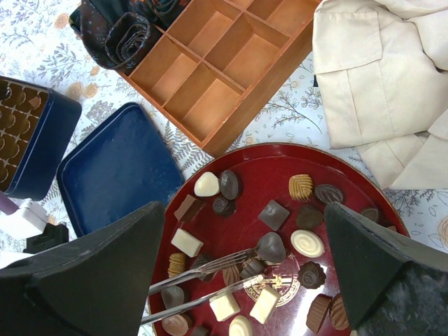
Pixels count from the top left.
[request] Current distance from fingertips to the wooden box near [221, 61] in centimeters? Use a full sentence.
[reply] The gap between the jaw tips and the wooden box is about 32.2 cm.
[request] The round red plate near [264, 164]: still ahead of the fingertips after they advance 7.2 cm in the direction they face? Return a boolean.
[reply] True
[request] is the gripper right of the round red plate
Return a boolean.
[reply] False
[request] How far do the fingertips need to slide left or right to match up with the blue lid in centimeters? Use a full sentence.
[reply] Measured left/right from the fingertips, the blue lid sits 19.3 cm left.
[request] If I wanted my jaws lined up with the cream cloth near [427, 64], how far would I slide sideways in centimeters? Use a full sentence.
[reply] Centering the tool tip on the cream cloth calls for a sideways translation of 18.0 cm right.
[request] fingertips to the cream cloth, forward component along the gripper's pointing direction only in centimeters? Use a full sentence.
[reply] Looking down the gripper's axis, the fingertips are behind the cream cloth by 19.0 cm.
